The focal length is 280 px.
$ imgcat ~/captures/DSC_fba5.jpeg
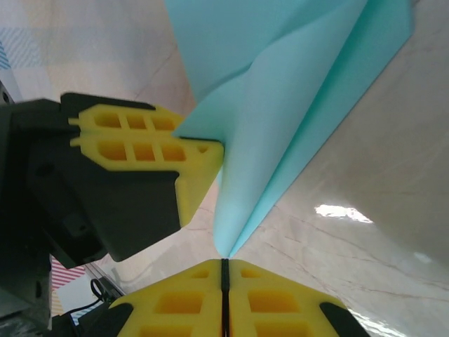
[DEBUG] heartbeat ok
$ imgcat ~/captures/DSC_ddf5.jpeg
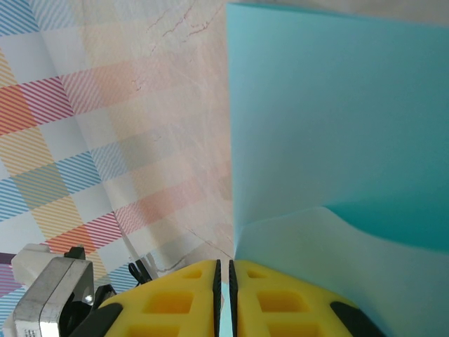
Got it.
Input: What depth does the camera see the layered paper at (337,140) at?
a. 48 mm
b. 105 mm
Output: a
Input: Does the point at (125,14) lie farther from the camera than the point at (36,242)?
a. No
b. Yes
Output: a
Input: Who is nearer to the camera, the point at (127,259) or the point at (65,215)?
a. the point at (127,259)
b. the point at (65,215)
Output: b
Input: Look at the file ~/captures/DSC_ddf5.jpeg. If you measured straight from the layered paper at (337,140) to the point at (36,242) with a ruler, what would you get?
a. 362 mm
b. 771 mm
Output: b
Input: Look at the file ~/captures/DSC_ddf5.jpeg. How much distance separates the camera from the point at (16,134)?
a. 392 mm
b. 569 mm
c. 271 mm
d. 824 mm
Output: b
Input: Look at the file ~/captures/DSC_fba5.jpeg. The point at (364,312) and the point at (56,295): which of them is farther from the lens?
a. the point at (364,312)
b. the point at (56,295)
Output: b
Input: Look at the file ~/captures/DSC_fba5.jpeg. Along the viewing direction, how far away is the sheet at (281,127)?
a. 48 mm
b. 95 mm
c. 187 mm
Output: b
